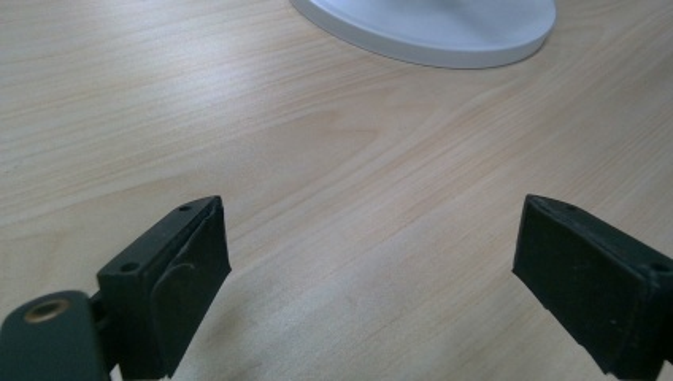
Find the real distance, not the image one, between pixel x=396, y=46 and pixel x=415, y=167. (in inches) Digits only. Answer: 3.4
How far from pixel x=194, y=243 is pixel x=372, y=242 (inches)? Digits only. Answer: 2.9
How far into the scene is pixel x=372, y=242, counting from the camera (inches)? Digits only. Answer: 5.3
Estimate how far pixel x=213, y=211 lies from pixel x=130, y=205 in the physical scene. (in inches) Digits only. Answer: 2.6
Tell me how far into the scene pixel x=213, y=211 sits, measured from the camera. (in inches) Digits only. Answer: 3.4
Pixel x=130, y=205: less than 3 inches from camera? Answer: No.
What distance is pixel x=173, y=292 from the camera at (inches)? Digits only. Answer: 2.6
